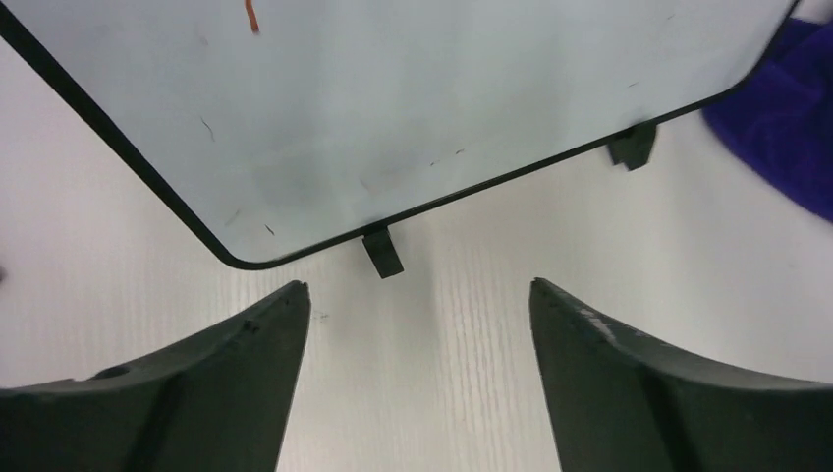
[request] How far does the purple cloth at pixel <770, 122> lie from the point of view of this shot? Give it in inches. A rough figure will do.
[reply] 10
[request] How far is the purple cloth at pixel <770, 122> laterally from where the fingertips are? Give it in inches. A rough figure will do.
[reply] right 8
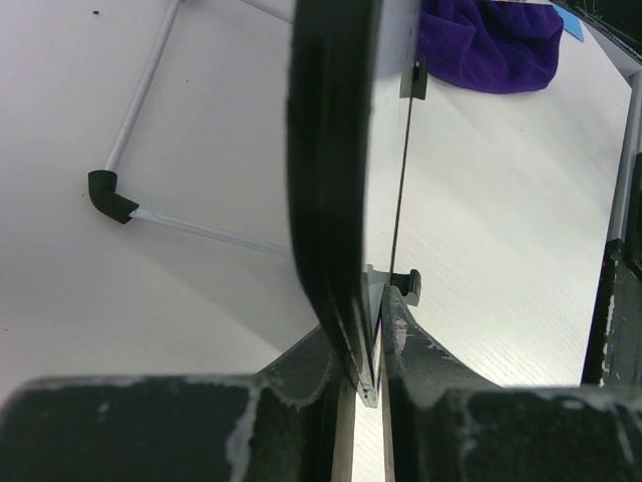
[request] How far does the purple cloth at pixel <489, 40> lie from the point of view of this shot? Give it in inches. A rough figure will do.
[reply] 15
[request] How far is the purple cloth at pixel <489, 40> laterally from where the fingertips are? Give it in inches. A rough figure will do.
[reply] right 4
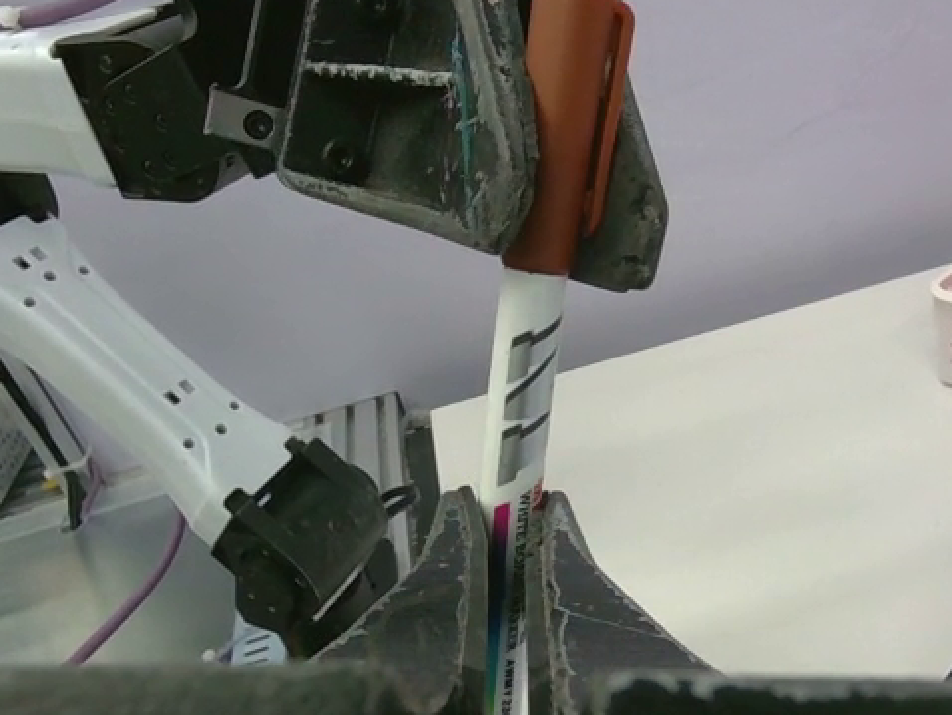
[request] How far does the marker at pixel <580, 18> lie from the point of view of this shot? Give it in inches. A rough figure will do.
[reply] 5
